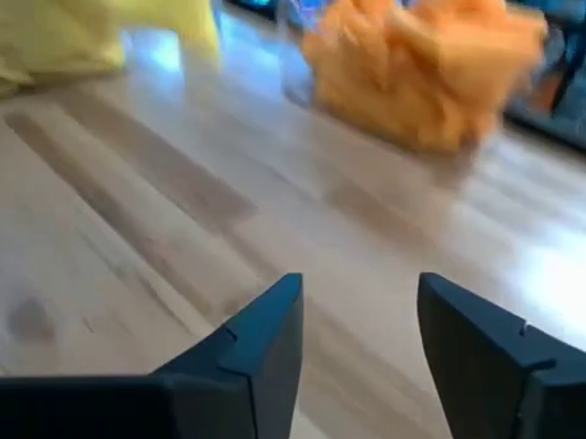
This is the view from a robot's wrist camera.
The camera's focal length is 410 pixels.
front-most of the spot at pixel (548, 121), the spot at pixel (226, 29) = spot at pixel (548, 121)
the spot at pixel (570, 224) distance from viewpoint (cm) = 34.7
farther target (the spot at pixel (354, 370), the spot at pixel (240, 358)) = spot at pixel (354, 370)
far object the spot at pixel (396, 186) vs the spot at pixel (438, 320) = spot at pixel (396, 186)
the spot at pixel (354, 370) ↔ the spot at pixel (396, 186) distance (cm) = 18.8
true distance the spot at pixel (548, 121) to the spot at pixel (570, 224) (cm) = 18.3
